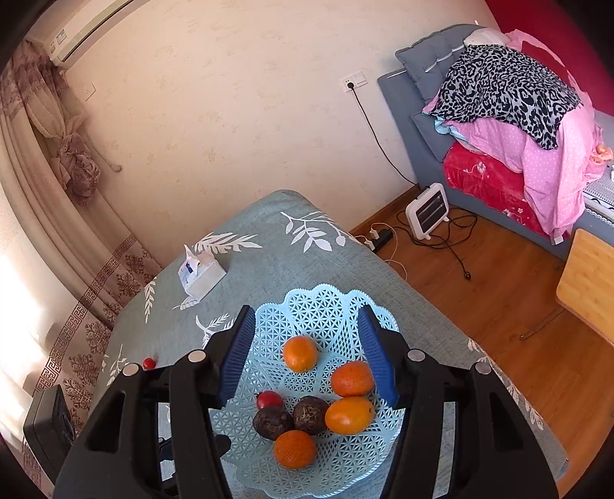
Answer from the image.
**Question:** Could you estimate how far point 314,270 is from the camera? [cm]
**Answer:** Depth: 35.2 cm.

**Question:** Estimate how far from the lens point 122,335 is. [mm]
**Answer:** It's about 545 mm away.

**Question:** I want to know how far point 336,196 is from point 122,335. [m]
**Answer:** Straight line: 1.283 m.

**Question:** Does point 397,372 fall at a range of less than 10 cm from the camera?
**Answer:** yes

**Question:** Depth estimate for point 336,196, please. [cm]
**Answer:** 138.7 cm or so.

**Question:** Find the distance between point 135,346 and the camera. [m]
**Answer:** Its depth is about 0.467 m.

